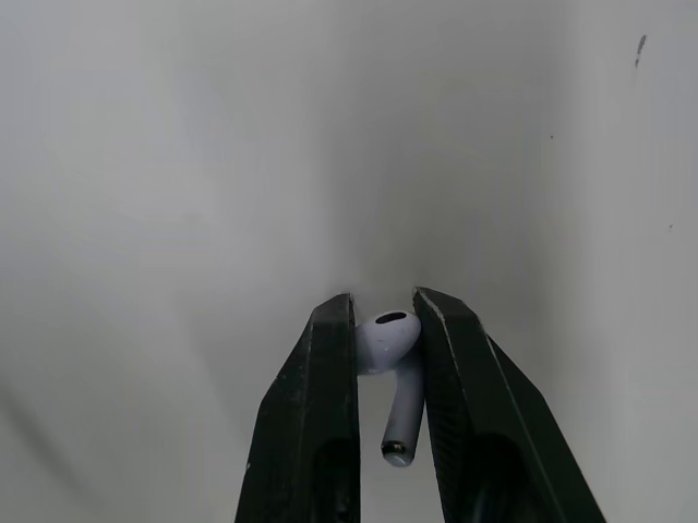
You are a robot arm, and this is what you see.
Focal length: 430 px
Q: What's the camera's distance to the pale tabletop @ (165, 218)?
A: 0.096 meters
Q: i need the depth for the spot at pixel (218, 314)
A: 0.105 meters
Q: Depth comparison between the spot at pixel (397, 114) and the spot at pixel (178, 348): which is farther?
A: the spot at pixel (178, 348)
